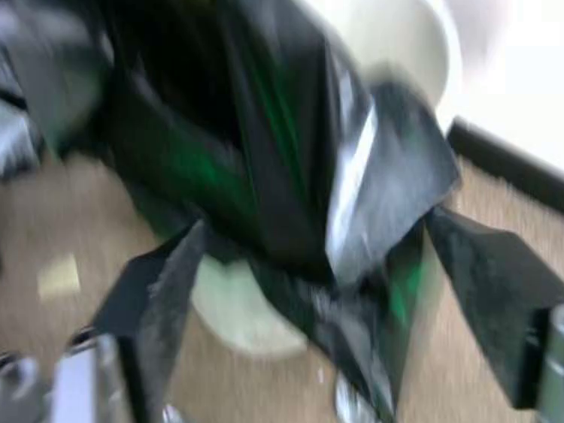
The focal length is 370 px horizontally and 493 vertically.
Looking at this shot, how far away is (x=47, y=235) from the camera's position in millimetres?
467

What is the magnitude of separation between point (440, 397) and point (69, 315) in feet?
1.441

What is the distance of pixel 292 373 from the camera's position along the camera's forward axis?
1.402 ft

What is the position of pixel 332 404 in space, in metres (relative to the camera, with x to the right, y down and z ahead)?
(0.057, 0.164, 0.417)

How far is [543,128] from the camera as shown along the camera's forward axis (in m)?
0.556

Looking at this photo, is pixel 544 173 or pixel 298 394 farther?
pixel 544 173

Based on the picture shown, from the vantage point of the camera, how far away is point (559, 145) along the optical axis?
55.8cm

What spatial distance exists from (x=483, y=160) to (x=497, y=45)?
0.509 feet

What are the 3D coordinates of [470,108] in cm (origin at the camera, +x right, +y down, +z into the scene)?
(31.0, -12.8, 59.2)

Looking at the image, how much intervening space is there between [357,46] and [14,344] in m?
0.446

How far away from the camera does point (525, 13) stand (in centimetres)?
48.2

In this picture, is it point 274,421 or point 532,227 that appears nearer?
point 274,421

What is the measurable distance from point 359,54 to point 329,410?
11.71 inches

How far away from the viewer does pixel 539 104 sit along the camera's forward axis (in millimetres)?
538

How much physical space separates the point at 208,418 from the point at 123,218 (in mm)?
229

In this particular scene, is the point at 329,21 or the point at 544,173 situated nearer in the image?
the point at 329,21

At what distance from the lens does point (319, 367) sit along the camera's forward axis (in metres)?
0.432

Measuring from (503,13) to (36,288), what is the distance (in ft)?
2.175

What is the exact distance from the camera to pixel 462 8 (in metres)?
0.516

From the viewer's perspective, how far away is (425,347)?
454 millimetres

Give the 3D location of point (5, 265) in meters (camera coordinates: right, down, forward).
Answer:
(-0.331, 0.048, 0.442)
